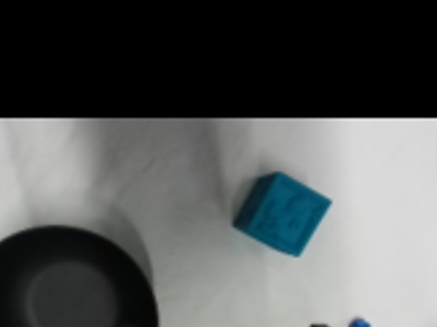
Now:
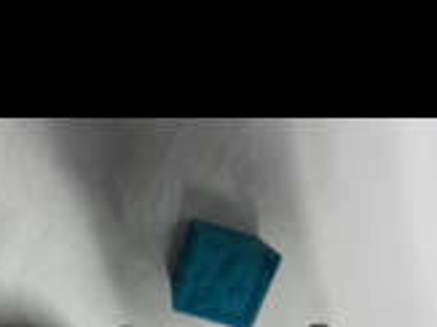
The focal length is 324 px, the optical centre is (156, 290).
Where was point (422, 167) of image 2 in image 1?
[425, 170]
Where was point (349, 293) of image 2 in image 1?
[364, 258]
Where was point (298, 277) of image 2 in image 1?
[329, 238]
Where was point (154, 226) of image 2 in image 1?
[230, 177]
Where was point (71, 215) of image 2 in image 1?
[169, 157]
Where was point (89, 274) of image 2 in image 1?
[172, 207]
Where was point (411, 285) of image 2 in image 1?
[409, 260]
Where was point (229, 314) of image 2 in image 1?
[285, 242]
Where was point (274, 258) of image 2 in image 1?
[326, 202]
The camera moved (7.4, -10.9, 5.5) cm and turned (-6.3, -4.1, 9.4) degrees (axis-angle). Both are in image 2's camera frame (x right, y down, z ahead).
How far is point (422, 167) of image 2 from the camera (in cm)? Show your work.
In image 1: (425, 170)
Lens distortion: small
Without the rotation = (425, 170) rotated by (6.3, 4.1, -9.4) degrees = (455, 67)
Shift in y = 67 − 167 = -100 px
Pixels from centre = 67 − 290 = -223 px
Depth = (focal length × move down − pixels from centre × move ahead) ÷ shift = (324 × (-10.9) − (-223) × 5.5) ÷ (-100) = (-3531.6 − (-1226.5)) ÷ (-100) = -2305.1 ÷ (-100) = 23.1 cm
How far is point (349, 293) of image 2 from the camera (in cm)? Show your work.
In image 1: (364, 258)
Lens distortion: small
Without the rotation = (364, 258) rotated by (6.3, 4.1, -9.4) degrees = (392, 181)
Shift in y = 181 − 293 = -112 px
Pixels from centre = 181 − 290 = -109 px
Depth = (focal length × move down − pixels from centre × move ahead) ÷ shift = (324 × (-10.9) − (-109) × 5.5) ÷ (-112) = (-3531.6 − (-599.5)) ÷ (-112) = -2932.1 ÷ (-112) = 26.2 cm
